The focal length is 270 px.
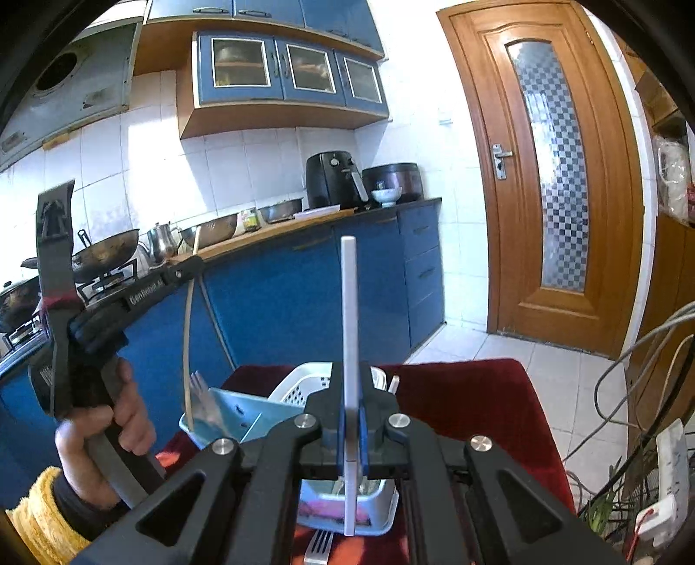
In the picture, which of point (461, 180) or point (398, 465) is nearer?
point (398, 465)

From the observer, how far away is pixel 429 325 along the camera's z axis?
1509 mm

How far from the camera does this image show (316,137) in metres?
1.338

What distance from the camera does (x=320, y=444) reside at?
0.074 metres

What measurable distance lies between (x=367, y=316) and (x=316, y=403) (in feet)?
3.298

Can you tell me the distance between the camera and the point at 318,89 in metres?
0.934

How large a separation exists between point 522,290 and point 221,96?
1632mm

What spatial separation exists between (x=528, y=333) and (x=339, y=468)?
1.557m

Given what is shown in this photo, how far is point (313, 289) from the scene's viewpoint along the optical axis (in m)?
0.873

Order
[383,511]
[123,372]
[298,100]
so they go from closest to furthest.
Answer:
[123,372] < [383,511] < [298,100]

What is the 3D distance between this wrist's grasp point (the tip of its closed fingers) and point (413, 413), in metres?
0.270

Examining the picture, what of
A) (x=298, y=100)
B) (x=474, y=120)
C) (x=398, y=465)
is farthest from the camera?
(x=474, y=120)

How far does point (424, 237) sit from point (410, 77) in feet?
3.213

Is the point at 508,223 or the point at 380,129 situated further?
the point at 380,129

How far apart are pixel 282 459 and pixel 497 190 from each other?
1.422 meters

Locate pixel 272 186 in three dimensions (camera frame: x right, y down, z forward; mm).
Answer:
(-384, -584, 1218)

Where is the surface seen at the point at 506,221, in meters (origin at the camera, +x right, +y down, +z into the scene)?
(0.798, -0.409, 1.132)

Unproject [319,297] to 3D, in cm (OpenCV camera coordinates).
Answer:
(-9.8, -1.4, 89.6)

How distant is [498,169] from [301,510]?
1437 millimetres

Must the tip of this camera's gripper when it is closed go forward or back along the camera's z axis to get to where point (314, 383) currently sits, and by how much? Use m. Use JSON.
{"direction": "forward", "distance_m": 0.239}

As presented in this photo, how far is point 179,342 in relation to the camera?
58.3 cm

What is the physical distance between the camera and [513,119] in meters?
0.868

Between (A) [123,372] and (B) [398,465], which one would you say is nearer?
(B) [398,465]

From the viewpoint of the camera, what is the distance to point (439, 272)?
4.912ft

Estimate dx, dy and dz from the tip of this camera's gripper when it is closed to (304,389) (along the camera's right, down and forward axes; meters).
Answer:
(-0.063, 0.087, 0.232)

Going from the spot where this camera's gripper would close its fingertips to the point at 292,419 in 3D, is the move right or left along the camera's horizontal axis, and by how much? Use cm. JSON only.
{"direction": "left", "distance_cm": 1.9}

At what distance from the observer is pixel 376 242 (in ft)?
3.473
